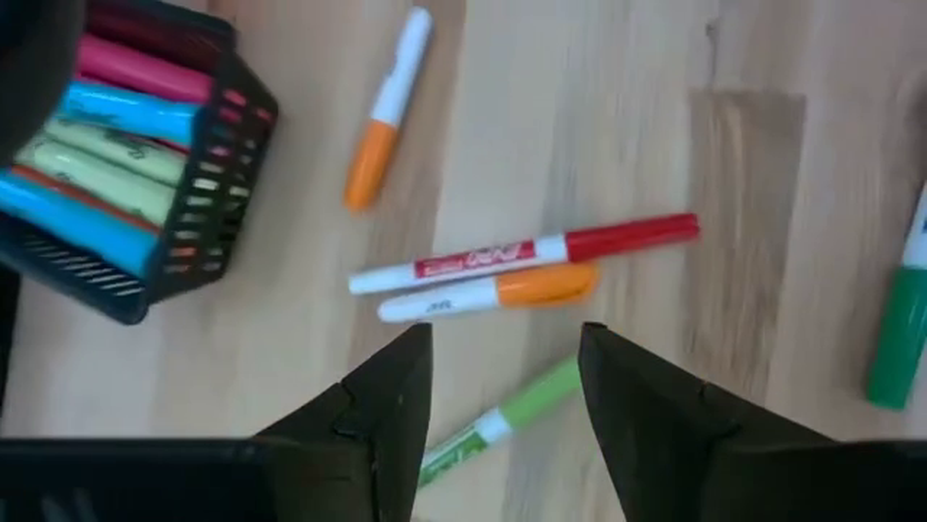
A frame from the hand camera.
Q1. Is the green marker at x=548, y=390 beyond a 6.6 in straight-line reach from the fingertips of the gripper?
A1. No

Q2. Assuming the fingertips can cover 5 in in a straight line, is the orange marker at x=558, y=284 close enough for them to reach?
A2. Yes

